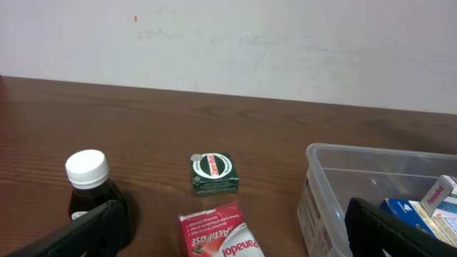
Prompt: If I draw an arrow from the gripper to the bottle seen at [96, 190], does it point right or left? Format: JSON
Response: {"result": "left"}

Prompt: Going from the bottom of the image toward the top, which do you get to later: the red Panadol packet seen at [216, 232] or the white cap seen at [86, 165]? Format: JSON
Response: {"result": "the white cap"}

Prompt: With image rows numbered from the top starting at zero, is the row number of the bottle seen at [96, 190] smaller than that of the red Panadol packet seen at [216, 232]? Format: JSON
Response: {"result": "yes"}

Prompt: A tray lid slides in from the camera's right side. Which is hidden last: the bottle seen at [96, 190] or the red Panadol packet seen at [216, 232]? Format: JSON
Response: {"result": "the bottle"}

